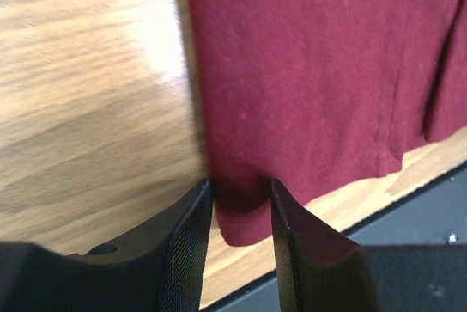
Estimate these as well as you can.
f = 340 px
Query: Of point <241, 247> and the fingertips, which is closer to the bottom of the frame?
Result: Point <241, 247>
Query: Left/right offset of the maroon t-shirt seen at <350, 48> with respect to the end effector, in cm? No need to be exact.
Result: Right by 5 centimetres
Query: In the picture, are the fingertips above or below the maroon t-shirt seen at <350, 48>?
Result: Below
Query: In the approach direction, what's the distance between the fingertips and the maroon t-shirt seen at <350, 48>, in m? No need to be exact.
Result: 0.05 metres
